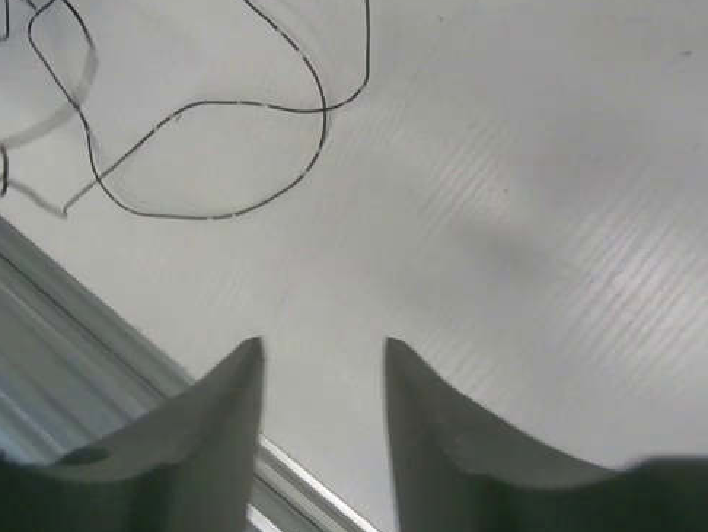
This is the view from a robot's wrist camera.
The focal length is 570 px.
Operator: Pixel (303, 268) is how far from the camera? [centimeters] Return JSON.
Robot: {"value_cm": 29.5}
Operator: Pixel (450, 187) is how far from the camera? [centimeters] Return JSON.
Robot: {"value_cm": 27.1}
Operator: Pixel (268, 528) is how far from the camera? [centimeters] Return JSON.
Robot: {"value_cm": 31.6}
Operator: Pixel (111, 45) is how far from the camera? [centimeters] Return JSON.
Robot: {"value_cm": 31.5}
